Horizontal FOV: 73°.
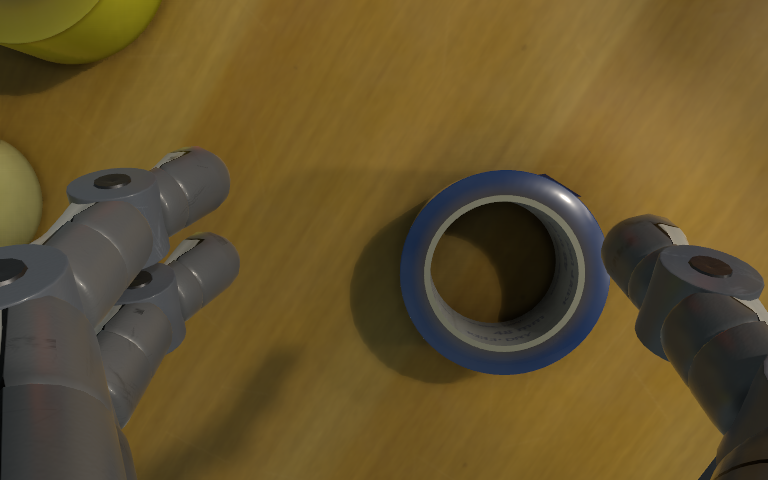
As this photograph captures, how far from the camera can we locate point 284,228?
1.071ft

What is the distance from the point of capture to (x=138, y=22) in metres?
0.312

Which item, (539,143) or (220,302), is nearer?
(539,143)

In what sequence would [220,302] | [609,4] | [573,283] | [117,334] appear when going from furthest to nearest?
[220,302] > [609,4] > [573,283] > [117,334]

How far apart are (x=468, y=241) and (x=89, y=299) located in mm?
257

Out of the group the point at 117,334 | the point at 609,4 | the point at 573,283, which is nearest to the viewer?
the point at 117,334

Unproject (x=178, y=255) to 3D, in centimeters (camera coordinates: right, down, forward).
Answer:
(-5.0, 0.4, 12.6)

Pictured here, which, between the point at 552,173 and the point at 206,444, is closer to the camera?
the point at 552,173

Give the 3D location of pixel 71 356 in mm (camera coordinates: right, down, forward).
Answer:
(-37, 14, 61)

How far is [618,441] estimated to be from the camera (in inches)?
12.68

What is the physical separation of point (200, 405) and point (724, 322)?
325 millimetres

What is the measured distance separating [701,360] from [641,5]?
27.6 cm

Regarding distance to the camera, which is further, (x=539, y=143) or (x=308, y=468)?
(x=308, y=468)

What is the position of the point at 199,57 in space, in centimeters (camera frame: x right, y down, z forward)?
(-11.4, -11.3, 32.1)

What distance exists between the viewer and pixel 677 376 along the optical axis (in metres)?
0.315

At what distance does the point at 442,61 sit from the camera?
309 millimetres

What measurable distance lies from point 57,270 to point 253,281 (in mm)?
262

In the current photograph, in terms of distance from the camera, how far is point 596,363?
31.9 cm

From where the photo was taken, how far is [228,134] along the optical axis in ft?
1.062

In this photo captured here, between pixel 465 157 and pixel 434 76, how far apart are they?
52mm

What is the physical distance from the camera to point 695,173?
303mm

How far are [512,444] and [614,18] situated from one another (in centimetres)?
26.3

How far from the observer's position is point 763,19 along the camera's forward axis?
0.960 feet
